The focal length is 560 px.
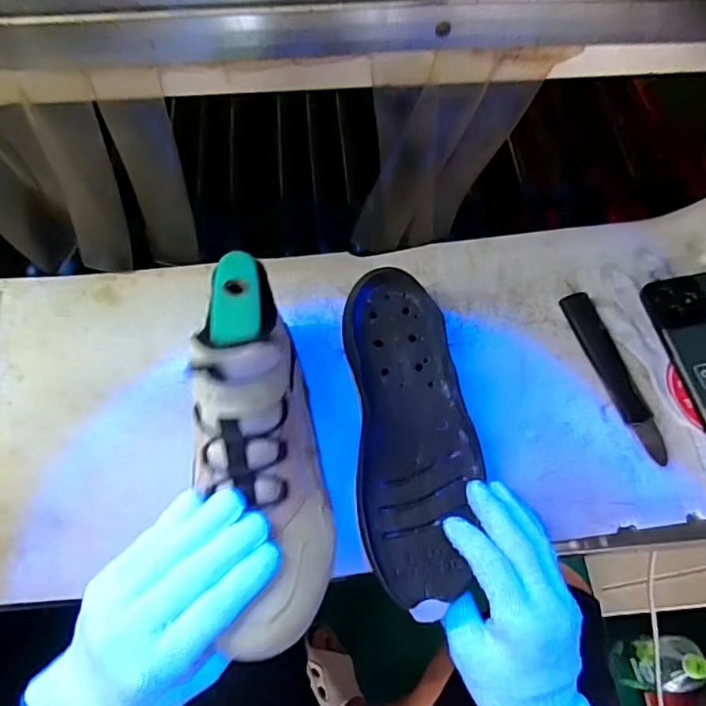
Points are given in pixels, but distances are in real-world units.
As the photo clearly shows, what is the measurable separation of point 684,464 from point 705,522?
0.048 m

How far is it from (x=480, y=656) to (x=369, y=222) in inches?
14.92

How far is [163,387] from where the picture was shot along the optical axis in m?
0.511

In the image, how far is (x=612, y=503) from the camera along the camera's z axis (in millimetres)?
462

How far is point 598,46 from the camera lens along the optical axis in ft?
1.288

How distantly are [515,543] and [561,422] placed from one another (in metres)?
0.134

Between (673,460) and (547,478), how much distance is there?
0.107 m

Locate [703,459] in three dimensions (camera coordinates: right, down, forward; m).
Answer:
(0.295, 0.090, 0.476)

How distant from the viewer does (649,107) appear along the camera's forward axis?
2.355 feet

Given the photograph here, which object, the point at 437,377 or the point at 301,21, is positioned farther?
the point at 437,377

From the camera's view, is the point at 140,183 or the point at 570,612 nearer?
the point at 570,612

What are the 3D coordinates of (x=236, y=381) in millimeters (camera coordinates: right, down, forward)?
(-72, 17, 350)

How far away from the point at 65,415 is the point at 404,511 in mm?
311

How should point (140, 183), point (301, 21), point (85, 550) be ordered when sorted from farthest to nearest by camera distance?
point (140, 183)
point (85, 550)
point (301, 21)

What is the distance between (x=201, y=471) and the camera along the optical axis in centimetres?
38.3

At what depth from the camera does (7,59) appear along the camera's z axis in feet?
1.213

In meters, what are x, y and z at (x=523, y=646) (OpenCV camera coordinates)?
(0.112, 0.192, 0.368)

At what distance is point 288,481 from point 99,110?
0.301 m

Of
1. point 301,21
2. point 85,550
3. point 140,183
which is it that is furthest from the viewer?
point 140,183

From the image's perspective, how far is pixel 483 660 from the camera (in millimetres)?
390

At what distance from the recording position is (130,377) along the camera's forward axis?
1.704 feet

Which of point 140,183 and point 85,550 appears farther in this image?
point 140,183

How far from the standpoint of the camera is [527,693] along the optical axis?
37.2 cm
